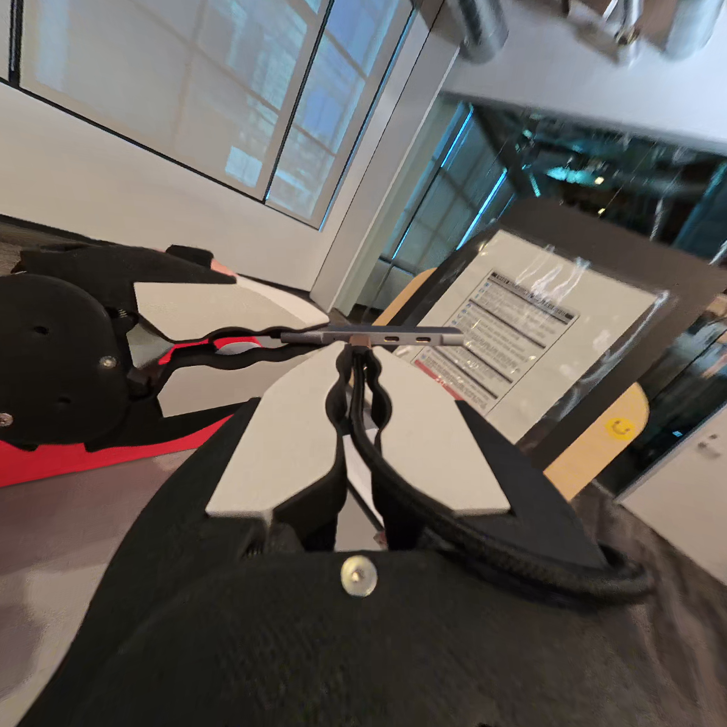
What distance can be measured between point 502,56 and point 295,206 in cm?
215.9

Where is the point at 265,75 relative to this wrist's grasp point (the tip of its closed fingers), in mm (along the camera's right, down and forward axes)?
(-748, -2204, 2199)

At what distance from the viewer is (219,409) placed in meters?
0.160

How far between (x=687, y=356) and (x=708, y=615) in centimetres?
271.9

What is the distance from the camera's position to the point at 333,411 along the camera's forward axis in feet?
0.319

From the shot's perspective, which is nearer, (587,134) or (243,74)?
(243,74)

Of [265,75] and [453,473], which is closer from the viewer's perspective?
[453,473]

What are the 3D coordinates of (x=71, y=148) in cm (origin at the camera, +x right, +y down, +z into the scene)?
(-181.4, -133.6, 189.7)

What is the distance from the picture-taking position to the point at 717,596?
8.010 ft

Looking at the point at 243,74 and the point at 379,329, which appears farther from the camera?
the point at 243,74

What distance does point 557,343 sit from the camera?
368 millimetres

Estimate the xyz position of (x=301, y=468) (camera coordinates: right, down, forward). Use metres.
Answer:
(-0.015, 0.025, 0.073)

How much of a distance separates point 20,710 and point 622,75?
3466mm

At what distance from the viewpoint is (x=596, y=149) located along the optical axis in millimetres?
2947

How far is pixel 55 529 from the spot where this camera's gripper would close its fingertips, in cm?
32.8

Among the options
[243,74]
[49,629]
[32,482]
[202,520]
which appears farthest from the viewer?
[243,74]

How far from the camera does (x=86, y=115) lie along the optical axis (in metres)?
1.891

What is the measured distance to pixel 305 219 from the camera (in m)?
3.269

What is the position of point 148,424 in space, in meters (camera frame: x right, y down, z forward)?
(-0.104, 0.030, 0.148)

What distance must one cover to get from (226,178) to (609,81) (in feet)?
9.543

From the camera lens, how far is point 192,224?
256.9 centimetres

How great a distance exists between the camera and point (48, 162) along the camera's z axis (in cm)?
187.0

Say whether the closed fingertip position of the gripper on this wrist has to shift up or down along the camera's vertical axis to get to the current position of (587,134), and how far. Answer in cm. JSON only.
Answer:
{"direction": "up", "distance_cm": 208.8}

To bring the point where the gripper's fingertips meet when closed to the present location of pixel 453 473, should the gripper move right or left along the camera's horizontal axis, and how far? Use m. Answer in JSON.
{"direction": "right", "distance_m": 0.022}

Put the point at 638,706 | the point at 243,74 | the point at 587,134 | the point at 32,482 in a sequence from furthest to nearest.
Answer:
the point at 587,134, the point at 243,74, the point at 32,482, the point at 638,706

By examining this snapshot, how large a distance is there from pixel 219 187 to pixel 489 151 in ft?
12.811

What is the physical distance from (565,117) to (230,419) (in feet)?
10.878
